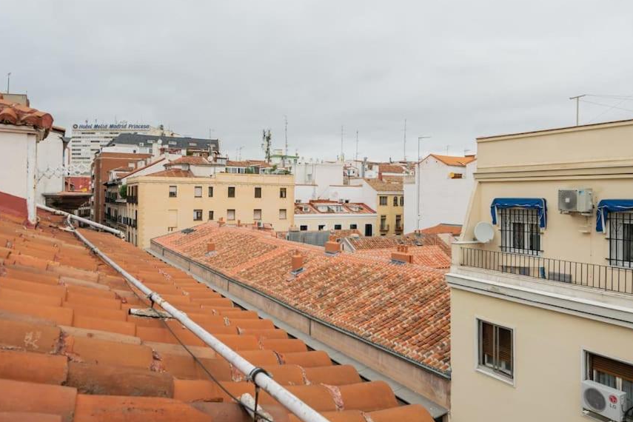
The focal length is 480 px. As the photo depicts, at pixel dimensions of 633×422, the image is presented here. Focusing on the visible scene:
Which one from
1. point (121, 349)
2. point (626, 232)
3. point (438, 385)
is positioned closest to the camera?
point (121, 349)

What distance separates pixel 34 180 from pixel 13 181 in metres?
0.30

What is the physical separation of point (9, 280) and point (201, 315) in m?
1.94

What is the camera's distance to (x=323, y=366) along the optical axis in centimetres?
469

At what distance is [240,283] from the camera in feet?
66.3

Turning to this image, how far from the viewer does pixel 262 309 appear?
60.7ft

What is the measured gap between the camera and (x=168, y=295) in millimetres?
5892

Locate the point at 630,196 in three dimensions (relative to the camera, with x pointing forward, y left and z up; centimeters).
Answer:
(916, -603, 28)

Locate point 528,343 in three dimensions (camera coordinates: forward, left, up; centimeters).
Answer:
(973, -428, -266)

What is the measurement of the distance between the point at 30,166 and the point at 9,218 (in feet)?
3.38

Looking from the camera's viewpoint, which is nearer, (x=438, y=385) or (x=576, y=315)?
(x=576, y=315)

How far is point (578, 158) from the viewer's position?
396 inches

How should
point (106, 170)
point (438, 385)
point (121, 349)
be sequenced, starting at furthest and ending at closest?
point (106, 170) → point (438, 385) → point (121, 349)

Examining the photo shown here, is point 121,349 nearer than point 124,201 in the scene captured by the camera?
Yes

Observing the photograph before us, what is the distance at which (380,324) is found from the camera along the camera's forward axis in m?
13.4

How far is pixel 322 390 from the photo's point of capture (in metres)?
3.76

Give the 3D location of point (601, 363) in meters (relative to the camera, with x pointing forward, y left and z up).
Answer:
(8.62, -5.09, -2.71)

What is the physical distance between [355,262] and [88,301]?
14952 mm

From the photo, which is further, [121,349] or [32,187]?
[32,187]

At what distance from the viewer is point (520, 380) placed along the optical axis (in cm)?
987

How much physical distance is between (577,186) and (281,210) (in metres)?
39.9

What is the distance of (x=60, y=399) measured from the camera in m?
2.40

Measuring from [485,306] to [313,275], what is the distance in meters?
8.88
